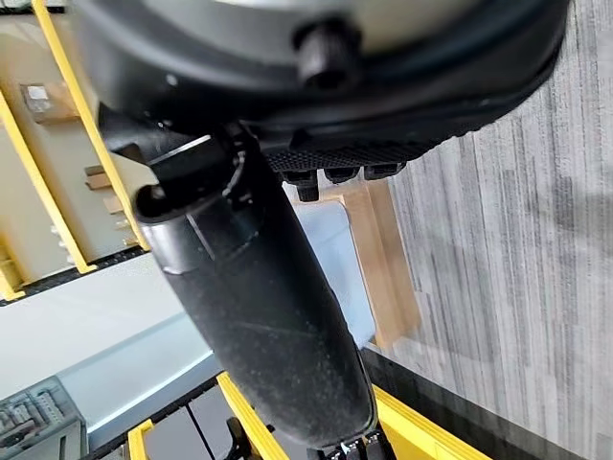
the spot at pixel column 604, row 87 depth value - 41.4 cm.
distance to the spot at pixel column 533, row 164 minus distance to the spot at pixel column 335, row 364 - 45.8 cm.
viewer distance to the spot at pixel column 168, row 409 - 123.9 cm.
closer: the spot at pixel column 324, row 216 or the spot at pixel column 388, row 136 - The spot at pixel column 388, row 136.
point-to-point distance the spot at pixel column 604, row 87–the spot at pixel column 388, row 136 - 58.4 cm.
